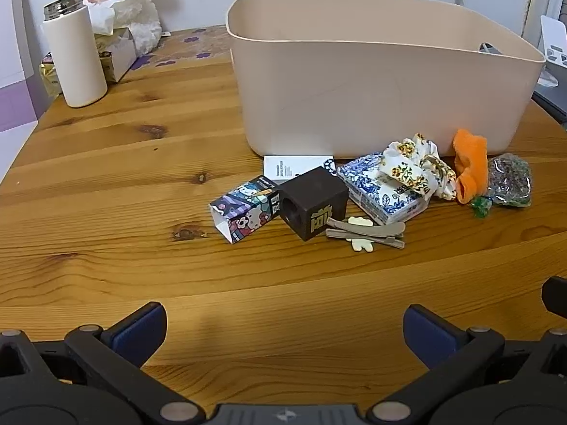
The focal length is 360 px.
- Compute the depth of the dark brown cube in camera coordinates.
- 240 millimeters
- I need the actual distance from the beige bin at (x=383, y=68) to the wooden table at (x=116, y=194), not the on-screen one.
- 244 millimeters
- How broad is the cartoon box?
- 34 millimeters
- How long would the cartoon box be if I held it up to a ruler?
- 50 millimeters
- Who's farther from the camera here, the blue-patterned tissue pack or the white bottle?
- the white bottle
